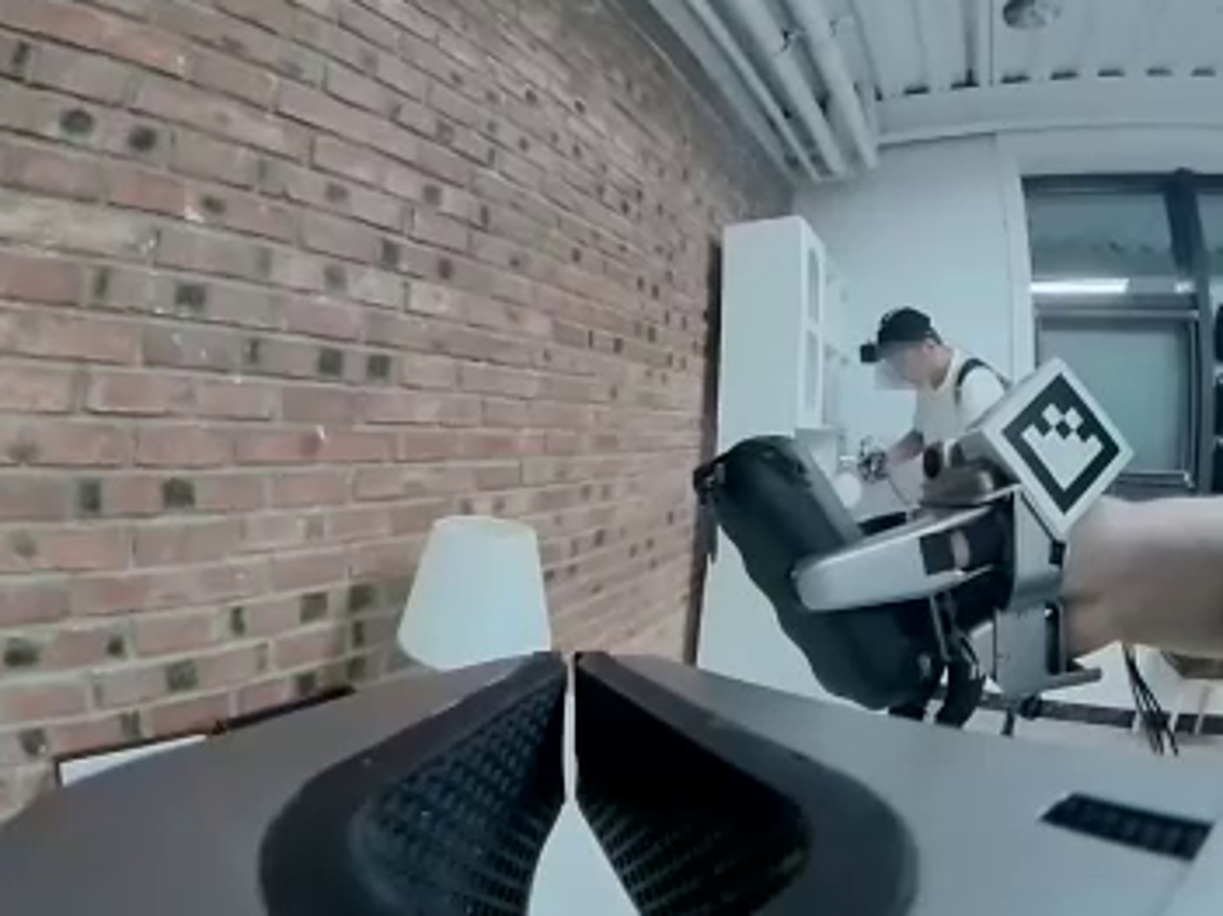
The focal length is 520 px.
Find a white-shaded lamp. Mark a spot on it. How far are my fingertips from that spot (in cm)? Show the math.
Where the fingertips would meet: pixel (595, 629), depth ≈ 11.0 cm
White-shaded lamp: pixel (479, 586), depth ≈ 66.0 cm
Ahead = object depth - fingertip depth = 66.0 - 11.0 = 55.0 cm
Right of the fingertips ≈ -11.3 cm
Down from the fingertips ≈ 20.9 cm
Total distance = √(ahead² + right² + down²) = √(55.0² + (-11.3)² + 20.9²) = 59.9 cm
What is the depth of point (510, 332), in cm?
100.1
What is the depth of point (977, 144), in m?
2.11
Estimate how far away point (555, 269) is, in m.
1.11
